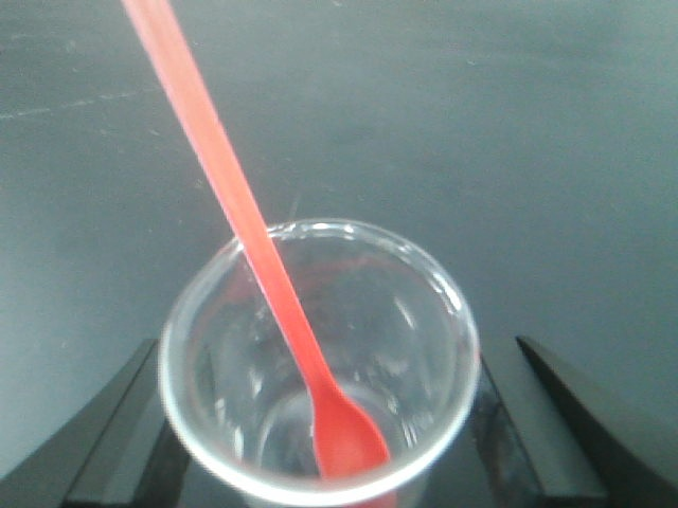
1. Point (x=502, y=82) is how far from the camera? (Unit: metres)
0.280
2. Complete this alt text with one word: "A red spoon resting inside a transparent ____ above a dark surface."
cup
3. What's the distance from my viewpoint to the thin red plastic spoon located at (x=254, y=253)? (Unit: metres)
0.096
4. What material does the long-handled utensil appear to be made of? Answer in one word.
Plastic
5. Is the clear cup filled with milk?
No, there is no milk in the cup.
